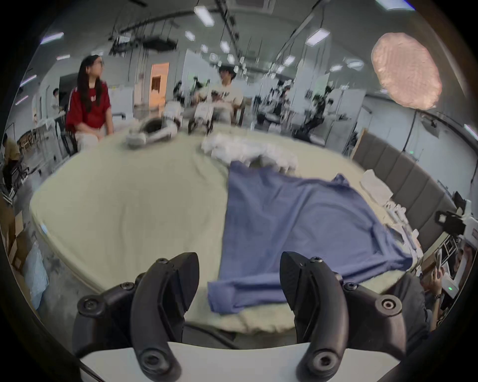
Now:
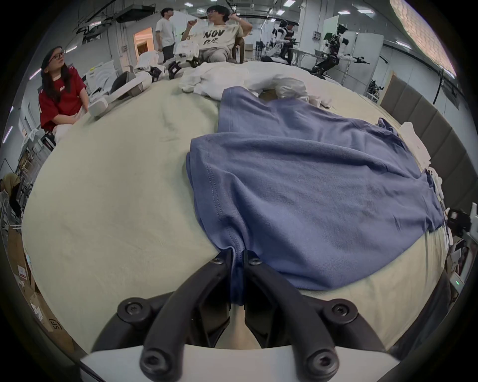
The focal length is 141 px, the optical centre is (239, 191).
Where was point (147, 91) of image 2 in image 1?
[174, 140]
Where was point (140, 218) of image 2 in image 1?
[194, 216]
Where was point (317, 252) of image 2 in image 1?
[268, 232]
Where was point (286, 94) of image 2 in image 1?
[265, 165]
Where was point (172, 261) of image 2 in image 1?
[211, 232]
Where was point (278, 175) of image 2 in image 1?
[254, 206]
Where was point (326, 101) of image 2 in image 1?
[293, 165]
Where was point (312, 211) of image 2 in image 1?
[267, 220]
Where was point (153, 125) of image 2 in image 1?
[190, 173]
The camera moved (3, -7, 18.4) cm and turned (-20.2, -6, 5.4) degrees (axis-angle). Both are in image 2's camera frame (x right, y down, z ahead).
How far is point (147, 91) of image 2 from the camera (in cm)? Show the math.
Match in image 1: (174, 140)
Lens distortion: too large to triangulate
Depth ≈ 33.1 cm
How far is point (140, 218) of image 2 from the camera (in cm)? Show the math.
Match in image 1: (194, 216)
Lens distortion: too large to triangulate
Depth ≈ 11.1 cm
